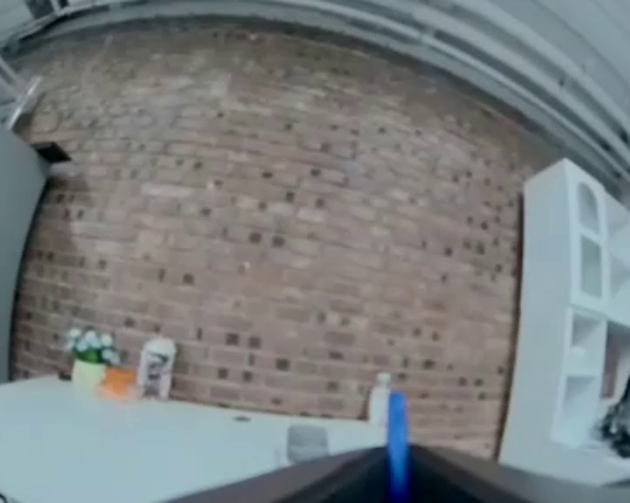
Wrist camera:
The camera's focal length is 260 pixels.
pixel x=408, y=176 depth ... 104.7 cm.
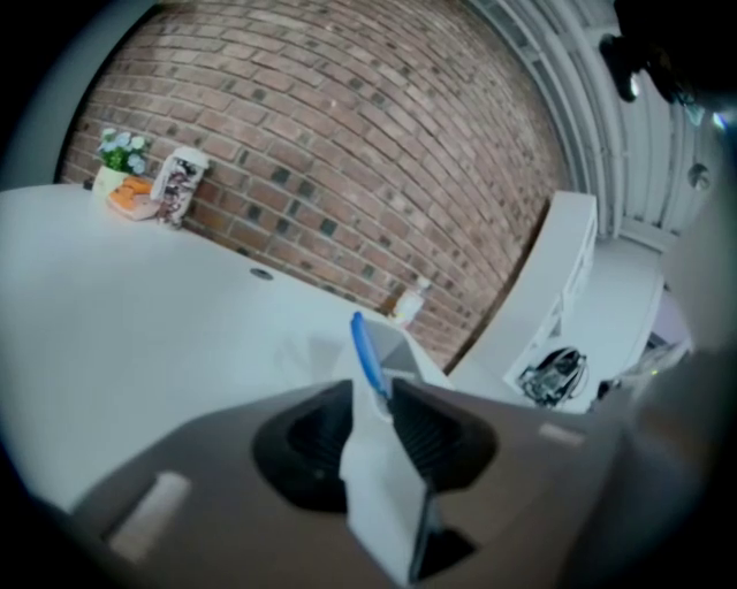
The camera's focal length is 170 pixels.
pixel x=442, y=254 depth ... 62.0 cm.
